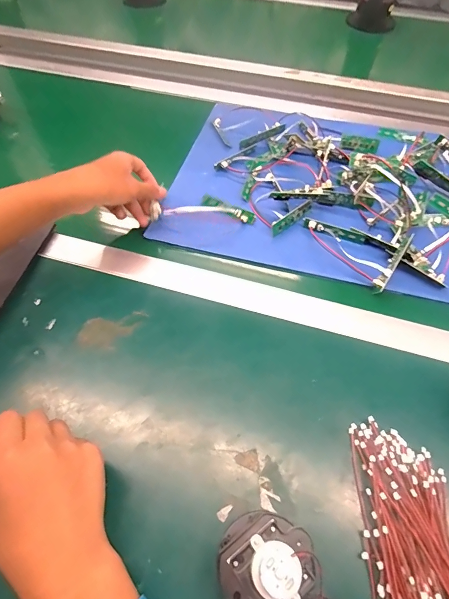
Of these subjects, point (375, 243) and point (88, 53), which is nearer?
point (375, 243)

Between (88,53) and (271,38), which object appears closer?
(88,53)

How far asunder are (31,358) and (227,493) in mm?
246

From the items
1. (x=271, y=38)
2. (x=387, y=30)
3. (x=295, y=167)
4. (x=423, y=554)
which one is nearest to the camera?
(x=423, y=554)

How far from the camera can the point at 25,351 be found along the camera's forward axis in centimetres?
38.6

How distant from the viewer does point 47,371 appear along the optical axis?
376 mm

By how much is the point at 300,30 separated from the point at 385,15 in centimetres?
25.4

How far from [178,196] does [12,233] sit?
22.9 cm

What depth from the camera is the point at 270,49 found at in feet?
3.50

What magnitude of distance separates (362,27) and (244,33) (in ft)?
1.14

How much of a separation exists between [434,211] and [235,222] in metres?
0.28

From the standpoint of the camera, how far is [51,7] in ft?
3.39

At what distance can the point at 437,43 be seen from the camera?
0.90 m

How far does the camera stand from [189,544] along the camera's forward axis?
296mm

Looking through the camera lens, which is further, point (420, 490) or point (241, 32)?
point (241, 32)

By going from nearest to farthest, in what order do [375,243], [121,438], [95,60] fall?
[121,438]
[375,243]
[95,60]

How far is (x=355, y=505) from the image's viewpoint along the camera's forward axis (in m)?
0.31

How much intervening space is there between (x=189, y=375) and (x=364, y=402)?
180 millimetres

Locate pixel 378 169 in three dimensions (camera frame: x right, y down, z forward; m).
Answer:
(0.219, -0.185, 0.505)

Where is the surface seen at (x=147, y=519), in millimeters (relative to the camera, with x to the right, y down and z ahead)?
(-67, 190, 307)

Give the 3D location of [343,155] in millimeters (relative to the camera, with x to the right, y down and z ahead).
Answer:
(184, -223, 551)

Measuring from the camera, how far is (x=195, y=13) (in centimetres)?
101.3

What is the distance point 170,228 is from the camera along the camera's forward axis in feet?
1.57
